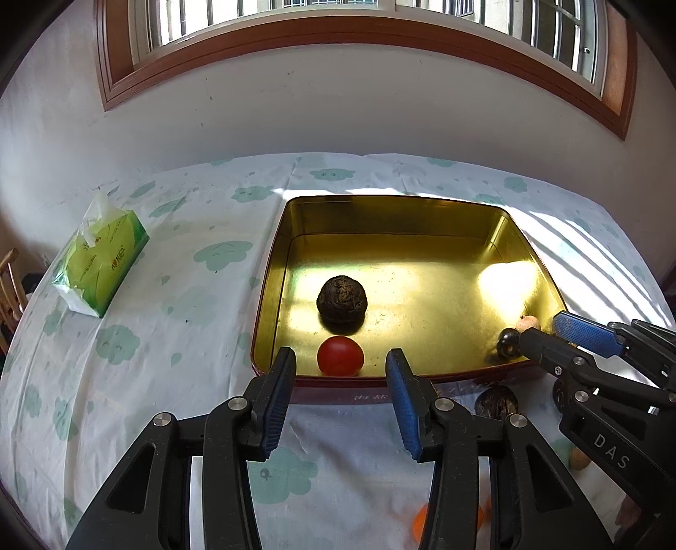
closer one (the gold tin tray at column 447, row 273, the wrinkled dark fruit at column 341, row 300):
the wrinkled dark fruit
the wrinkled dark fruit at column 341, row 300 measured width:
4cm
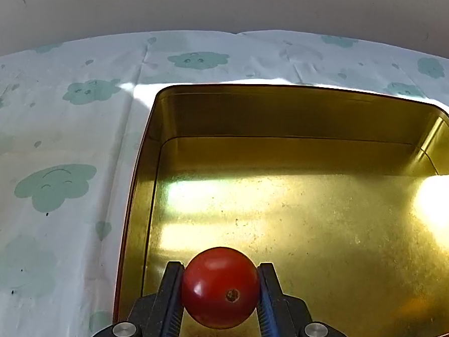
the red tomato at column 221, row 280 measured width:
3cm
